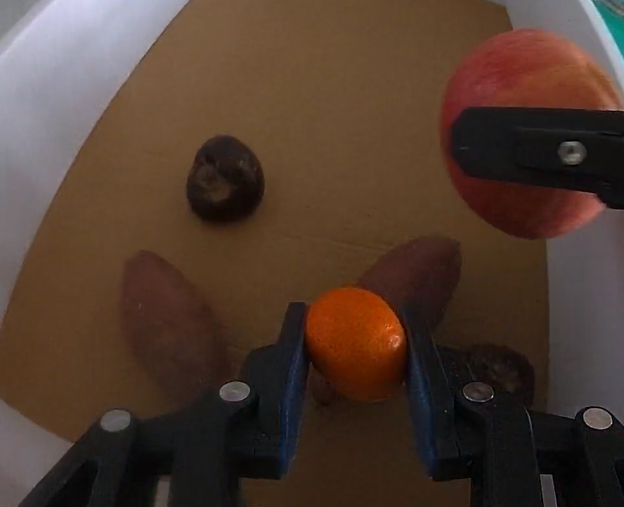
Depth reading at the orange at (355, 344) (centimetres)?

10.0

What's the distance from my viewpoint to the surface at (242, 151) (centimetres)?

19.0

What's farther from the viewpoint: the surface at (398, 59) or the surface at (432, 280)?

surface at (398, 59)

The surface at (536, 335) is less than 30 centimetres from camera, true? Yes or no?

Yes

